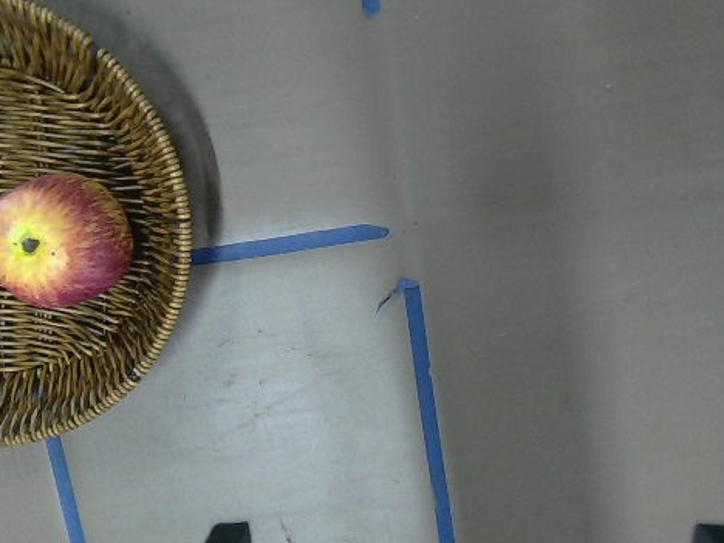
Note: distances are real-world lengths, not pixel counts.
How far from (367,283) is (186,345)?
0.388 feet

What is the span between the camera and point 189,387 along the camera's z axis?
0.455 m

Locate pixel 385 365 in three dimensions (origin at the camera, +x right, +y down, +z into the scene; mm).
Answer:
(15, 58, 445)

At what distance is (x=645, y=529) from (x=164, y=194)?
1.195 ft

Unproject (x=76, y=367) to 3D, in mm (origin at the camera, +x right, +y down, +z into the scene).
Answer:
(-172, 58, 444)

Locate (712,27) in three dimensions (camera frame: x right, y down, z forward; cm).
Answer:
(19.6, -13.7, 40.0)

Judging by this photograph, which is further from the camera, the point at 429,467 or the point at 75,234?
the point at 429,467

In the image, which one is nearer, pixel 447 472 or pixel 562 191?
pixel 562 191

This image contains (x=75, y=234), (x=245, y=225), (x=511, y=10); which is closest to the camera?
(x=75, y=234)

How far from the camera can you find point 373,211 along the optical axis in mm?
430

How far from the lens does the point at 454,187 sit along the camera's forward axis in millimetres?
425

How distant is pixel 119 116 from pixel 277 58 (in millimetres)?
93

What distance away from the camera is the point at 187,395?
0.456m

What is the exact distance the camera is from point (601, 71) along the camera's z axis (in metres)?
0.409

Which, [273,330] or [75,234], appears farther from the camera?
[273,330]

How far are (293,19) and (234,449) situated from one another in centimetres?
26.2

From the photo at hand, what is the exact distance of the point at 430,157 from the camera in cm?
42.3

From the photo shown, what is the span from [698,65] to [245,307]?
0.298 meters

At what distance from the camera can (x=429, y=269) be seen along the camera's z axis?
17.07 inches

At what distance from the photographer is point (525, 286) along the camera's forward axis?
17.00 inches

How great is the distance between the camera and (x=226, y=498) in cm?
46.6

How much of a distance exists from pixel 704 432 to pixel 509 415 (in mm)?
124

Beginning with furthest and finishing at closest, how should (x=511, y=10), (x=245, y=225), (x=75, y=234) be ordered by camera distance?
1. (x=245, y=225)
2. (x=511, y=10)
3. (x=75, y=234)
